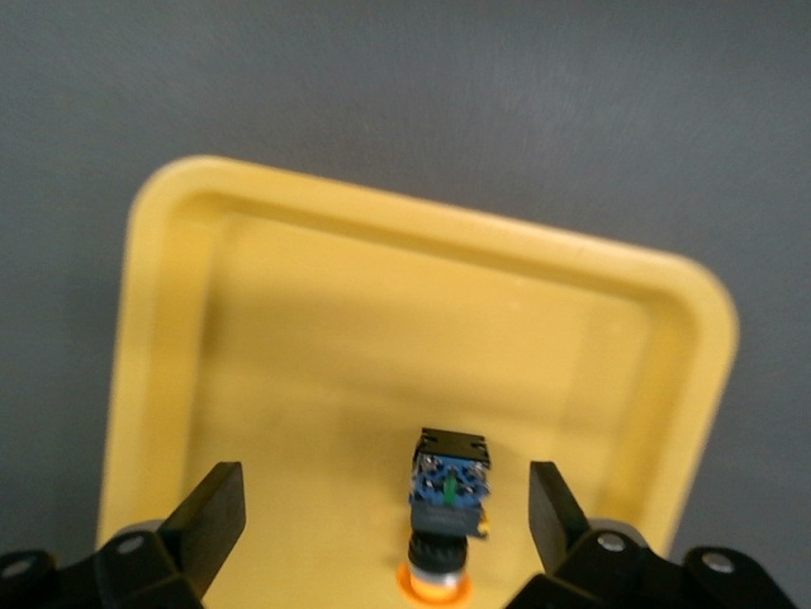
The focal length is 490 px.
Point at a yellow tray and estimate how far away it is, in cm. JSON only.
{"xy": [356, 317], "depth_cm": 24.1}
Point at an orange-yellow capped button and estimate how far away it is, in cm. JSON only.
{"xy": [446, 509], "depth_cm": 22.1}
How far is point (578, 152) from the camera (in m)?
0.222
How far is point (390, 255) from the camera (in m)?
0.235
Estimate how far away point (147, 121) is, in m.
0.235
